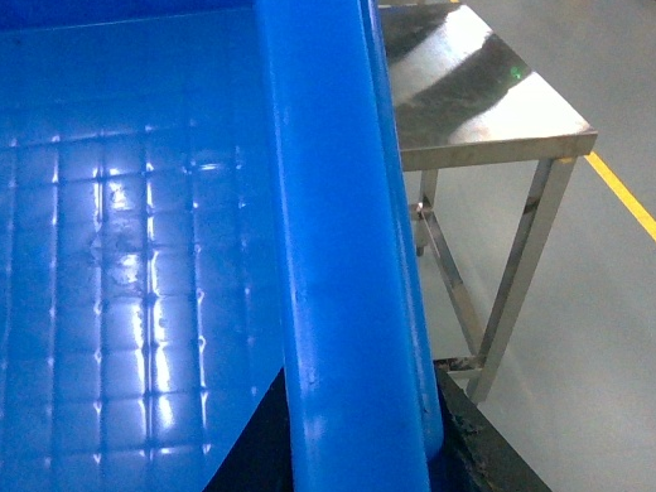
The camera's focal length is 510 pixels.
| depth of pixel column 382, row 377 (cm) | 6.5 |
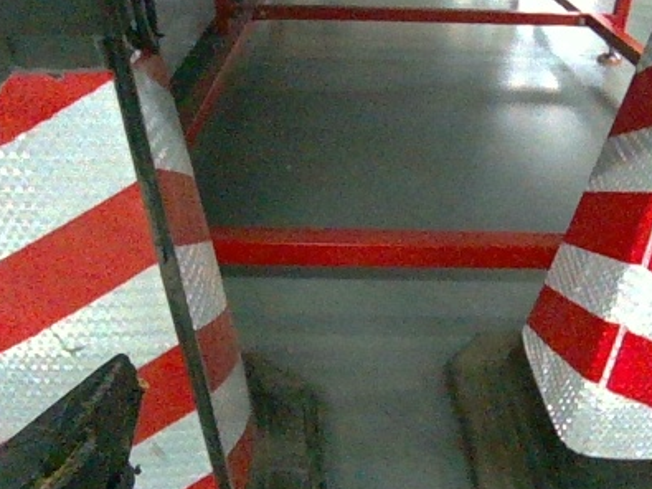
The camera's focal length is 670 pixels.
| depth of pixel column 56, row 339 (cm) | 50.0 |
